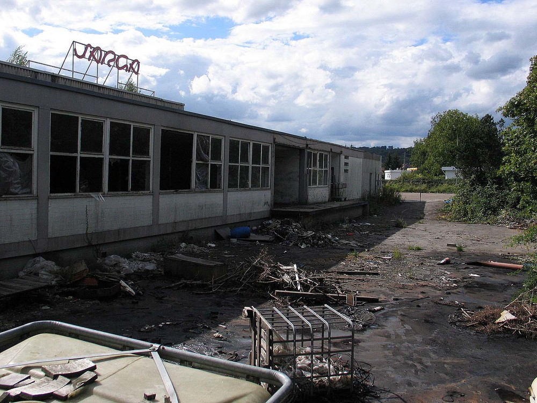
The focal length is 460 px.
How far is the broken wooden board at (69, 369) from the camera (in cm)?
238.5
